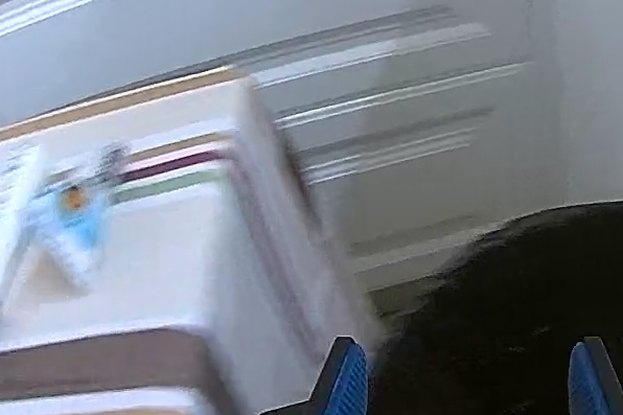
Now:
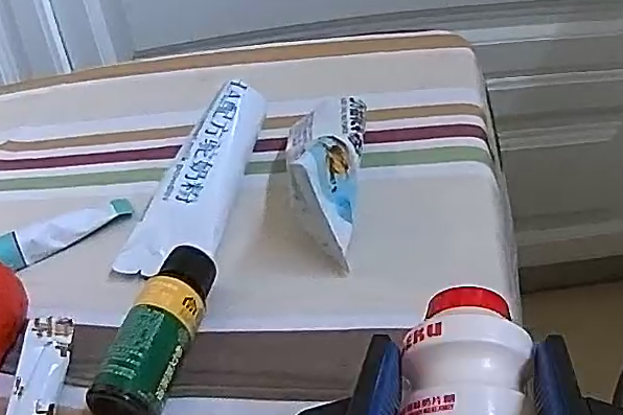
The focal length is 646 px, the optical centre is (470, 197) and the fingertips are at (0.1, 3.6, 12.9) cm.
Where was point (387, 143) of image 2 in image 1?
[143, 179]
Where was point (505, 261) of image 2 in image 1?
[215, 269]
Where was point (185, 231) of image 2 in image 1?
out of view
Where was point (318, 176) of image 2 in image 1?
[49, 215]
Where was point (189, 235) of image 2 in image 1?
out of view
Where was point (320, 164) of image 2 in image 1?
[51, 205]
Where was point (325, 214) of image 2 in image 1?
[62, 246]
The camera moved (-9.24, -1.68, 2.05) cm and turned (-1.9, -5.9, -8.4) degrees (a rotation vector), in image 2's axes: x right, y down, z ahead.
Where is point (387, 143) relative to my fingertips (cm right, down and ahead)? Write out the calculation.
Match in image 1: (143, 179)
Lens distortion: too large to triangulate
Depth ≈ 29.5 cm
Right of the camera = (x − centre x) × depth / focal length = (387 − 470) × 29.5 / 646 = -3.8 cm
Down from the camera = (y − centre y) × depth / focal length = (143 − 197) × 29.5 / 646 = -2.5 cm
Offset = (right, down, depth) − fingertips = (-3.8, -2.5, 29.5) − (0.1, 3.6, 12.9) = (-3.9, -6.1, 16.6) cm
Is that point where the fingertips would close? no
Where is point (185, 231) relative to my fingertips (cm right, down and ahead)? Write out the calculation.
Match in image 1: out of view, so can't triangulate
Depth ≈ 23.5 cm
Right of the camera ≈ -11.1 cm
Down from the camera ≈ 1.3 cm
Offset = (right, down, depth) − fingertips = (-11.1, 1.3, 23.5) − (0.1, 3.6, 12.9) = (-11.2, -2.3, 10.6) cm
Is that point where the fingertips would close? no
